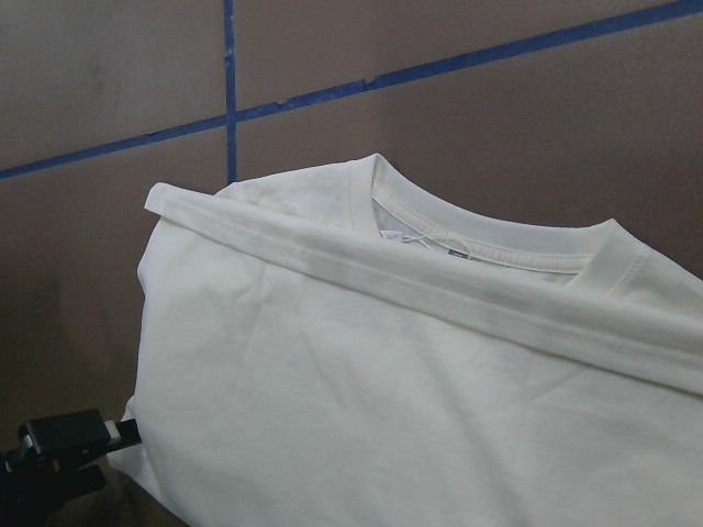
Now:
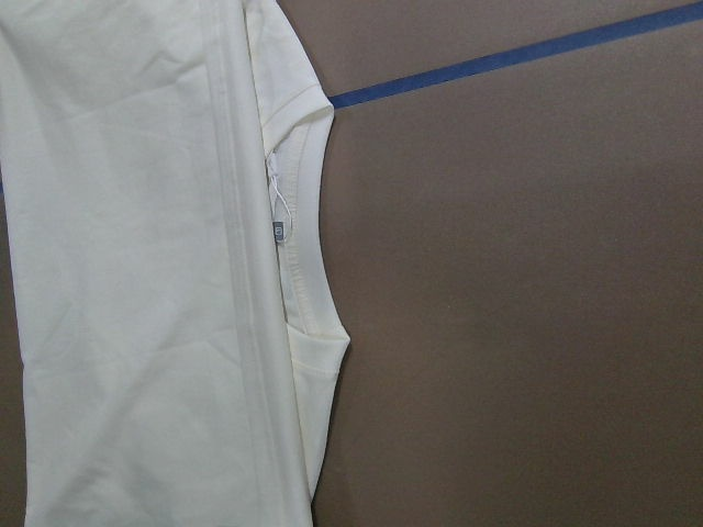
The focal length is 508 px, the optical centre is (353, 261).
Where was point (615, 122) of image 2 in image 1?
[681, 96]
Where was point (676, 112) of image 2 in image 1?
out of view
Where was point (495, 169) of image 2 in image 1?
[559, 141]
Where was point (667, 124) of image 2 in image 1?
out of view
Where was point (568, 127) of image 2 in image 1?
[633, 101]
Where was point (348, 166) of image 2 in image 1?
[412, 137]
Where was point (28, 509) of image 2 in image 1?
hidden
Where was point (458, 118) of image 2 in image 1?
[523, 91]
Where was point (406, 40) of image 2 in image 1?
[473, 15]
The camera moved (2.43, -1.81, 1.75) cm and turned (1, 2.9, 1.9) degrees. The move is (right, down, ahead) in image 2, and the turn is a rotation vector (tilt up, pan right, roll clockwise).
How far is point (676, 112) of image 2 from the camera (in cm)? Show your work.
In image 1: out of view, so can't triangulate
Depth ≈ 27.7 cm
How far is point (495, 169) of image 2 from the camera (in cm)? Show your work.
In image 1: (559, 141)
Lens distortion: small
With the camera's turn undone = (559, 141) rotated by (-1, -2.9, -1.9) degrees = (525, 146)
Shift in x = 525 - 495 = 30 px
Pixels from centre = 525 - 353 = 172 px
Depth = (focal length * move right - pixels from centre * move ahead) / shift = (508 * 2.43 - 172 * 1.75) / 30 = (1234.44 - 301) / 30 = 933.44 / 30 = 31.1 cm
